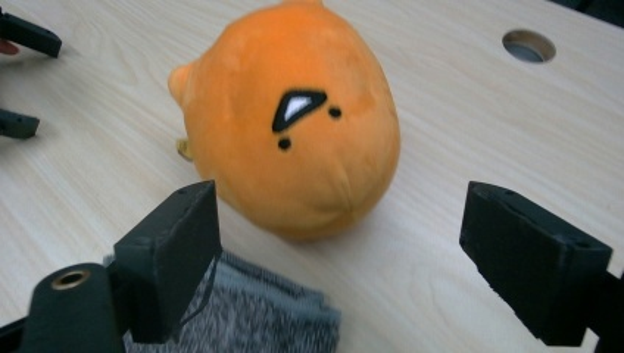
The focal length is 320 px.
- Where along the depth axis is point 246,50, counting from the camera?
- 0.145 meters
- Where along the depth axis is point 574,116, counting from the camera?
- 0.272 meters
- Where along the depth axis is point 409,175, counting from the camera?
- 0.243 meters
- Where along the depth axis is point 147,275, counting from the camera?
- 0.063 meters
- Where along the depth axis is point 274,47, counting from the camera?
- 0.141 meters
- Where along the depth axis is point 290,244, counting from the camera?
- 0.216 meters
